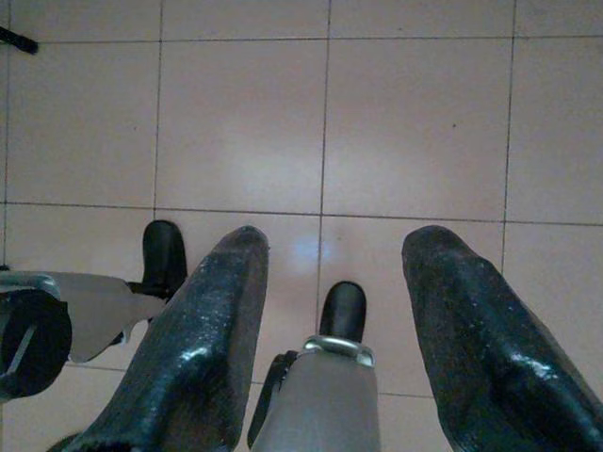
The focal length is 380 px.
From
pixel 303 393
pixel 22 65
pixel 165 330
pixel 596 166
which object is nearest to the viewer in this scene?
pixel 165 330

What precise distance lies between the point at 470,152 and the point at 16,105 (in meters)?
0.803

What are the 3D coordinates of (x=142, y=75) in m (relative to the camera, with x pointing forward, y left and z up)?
(0.671, 0.279, 0.255)

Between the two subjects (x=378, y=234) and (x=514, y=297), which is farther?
(x=378, y=234)

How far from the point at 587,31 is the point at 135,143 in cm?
77.0

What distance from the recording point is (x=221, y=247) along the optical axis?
0.256 ft

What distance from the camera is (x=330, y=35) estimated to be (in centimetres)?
64.4

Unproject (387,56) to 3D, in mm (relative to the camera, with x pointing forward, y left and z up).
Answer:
(636, -145, 273)

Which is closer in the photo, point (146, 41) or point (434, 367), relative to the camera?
point (434, 367)

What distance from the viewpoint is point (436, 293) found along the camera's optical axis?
0.248 ft

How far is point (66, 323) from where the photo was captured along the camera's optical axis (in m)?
0.341

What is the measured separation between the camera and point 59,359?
327 millimetres

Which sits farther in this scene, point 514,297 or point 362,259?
point 362,259

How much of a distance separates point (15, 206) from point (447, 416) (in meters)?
0.843

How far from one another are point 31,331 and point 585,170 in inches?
29.85

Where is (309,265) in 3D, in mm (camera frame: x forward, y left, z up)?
(656, -15, -76)

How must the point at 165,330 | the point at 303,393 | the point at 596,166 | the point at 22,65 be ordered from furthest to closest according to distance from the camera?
the point at 22,65 > the point at 596,166 > the point at 303,393 > the point at 165,330

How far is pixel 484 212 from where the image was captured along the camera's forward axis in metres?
0.626

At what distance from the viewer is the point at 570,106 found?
61.1 centimetres

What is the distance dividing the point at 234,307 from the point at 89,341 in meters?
0.400

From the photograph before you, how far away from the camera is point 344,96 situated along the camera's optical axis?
64.4 cm

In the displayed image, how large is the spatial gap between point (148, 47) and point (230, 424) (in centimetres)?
73.7

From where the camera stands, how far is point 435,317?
0.251 feet
